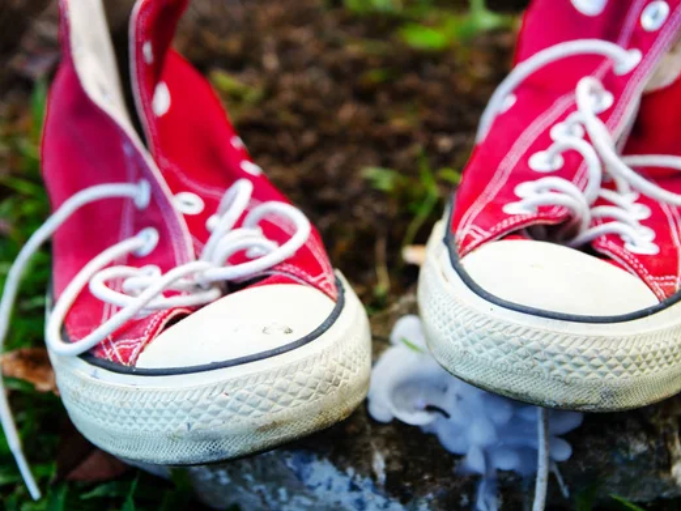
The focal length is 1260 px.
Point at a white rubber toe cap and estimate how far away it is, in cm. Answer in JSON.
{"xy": [241, 327], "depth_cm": 40.2}
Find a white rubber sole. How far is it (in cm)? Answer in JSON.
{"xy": [222, 397], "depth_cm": 39.0}
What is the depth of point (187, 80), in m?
0.495
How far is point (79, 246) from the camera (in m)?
0.470
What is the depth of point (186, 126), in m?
0.484
